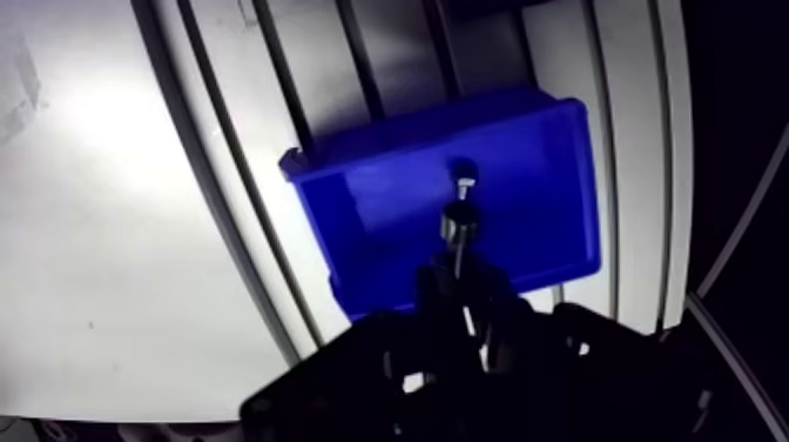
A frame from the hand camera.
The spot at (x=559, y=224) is 2.9 cm above the table.
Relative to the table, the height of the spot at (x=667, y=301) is 0.0 cm.
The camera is 27.5 cm above the table.
